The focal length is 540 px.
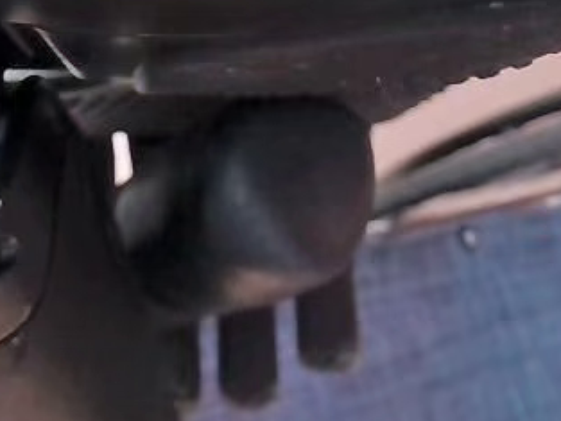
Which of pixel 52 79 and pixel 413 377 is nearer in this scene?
pixel 52 79

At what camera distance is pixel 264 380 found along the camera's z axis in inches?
5.63

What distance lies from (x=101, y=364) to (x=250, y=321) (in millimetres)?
80

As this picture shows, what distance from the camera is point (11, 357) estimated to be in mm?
55

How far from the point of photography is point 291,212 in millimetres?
78

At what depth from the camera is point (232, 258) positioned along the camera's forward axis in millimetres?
78

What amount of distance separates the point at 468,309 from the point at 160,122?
317mm

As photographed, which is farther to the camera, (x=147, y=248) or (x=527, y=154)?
(x=527, y=154)

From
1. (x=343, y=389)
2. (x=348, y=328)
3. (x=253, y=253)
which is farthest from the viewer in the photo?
(x=343, y=389)

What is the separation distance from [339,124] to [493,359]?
1.070 ft

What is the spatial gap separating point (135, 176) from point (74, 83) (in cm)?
2.6

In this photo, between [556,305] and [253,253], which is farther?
[556,305]

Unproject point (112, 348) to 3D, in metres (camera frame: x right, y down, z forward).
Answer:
(-0.022, 0.018, 0.067)

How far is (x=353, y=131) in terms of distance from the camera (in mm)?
84

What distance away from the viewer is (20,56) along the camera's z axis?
0.205ft

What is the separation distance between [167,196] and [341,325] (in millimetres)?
65

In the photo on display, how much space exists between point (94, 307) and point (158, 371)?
0.79 inches

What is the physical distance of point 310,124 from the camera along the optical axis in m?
0.081

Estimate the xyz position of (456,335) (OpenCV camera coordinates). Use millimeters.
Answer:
(107, 79, 353)

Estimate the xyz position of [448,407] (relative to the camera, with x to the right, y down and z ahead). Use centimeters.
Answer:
(9.9, 11.7, 32.9)

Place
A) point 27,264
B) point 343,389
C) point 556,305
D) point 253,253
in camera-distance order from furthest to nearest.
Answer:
point 556,305
point 343,389
point 253,253
point 27,264

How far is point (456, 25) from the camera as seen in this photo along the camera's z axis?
5.6 cm

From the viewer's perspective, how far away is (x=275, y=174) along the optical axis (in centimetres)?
7.8
